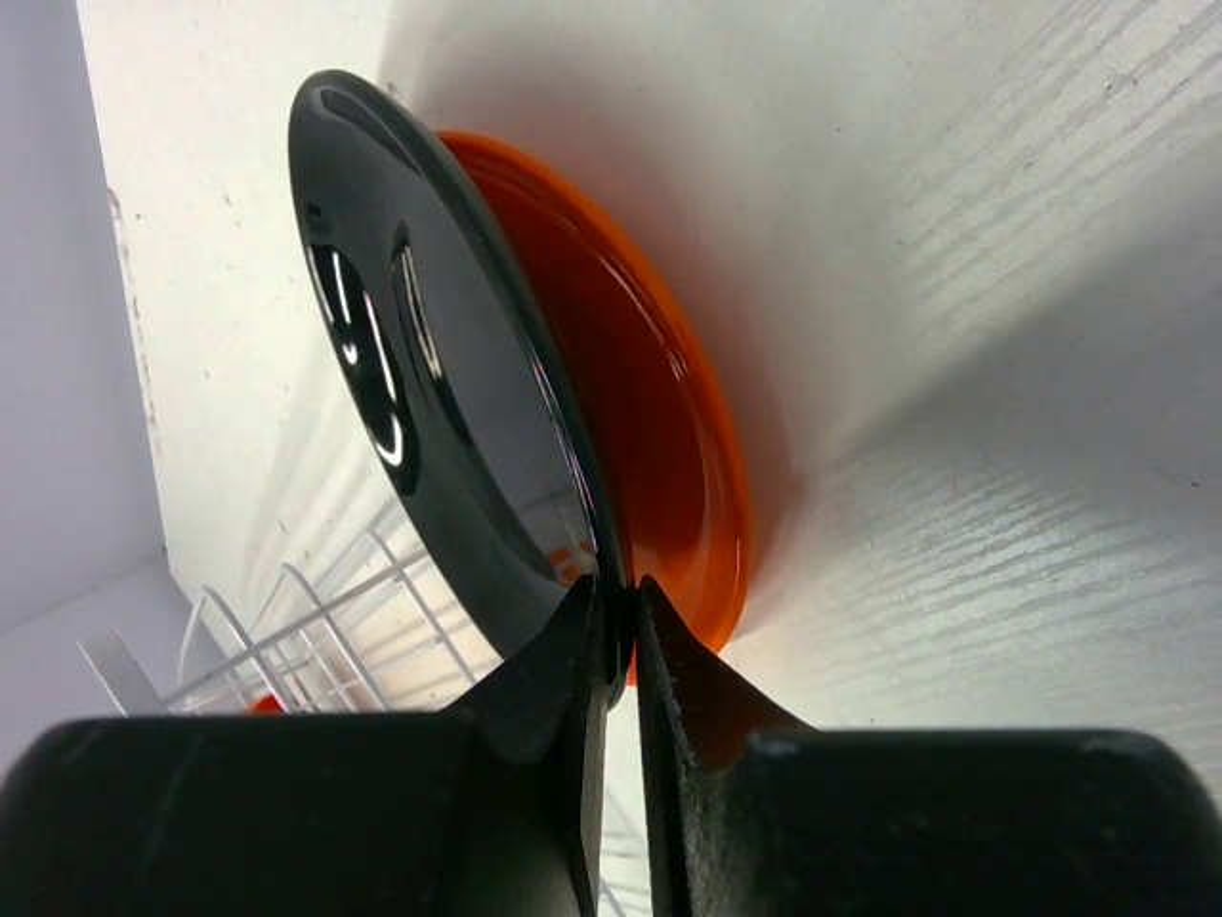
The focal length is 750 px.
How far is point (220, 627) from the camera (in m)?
0.841
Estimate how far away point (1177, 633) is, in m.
0.116
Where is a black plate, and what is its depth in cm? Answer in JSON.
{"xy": [447, 354], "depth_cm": 16.6}
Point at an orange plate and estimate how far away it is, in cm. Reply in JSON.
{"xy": [655, 409], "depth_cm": 15.4}
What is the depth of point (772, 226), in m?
0.133
